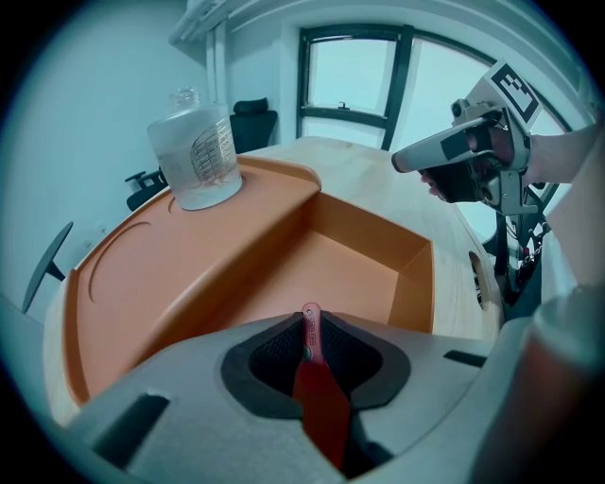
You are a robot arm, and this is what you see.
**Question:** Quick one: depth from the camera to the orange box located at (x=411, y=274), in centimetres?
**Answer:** That's 12 centimetres.

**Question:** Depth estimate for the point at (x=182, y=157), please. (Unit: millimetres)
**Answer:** The camera is 69 millimetres from the point at (x=182, y=157).

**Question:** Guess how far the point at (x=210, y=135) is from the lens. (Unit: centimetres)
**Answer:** The point at (x=210, y=135) sits about 7 centimetres away.

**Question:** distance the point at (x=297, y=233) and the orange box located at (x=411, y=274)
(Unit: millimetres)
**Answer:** 130 millimetres

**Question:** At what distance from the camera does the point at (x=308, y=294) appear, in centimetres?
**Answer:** That's 13 centimetres.

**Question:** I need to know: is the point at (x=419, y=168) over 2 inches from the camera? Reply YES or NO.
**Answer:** YES.

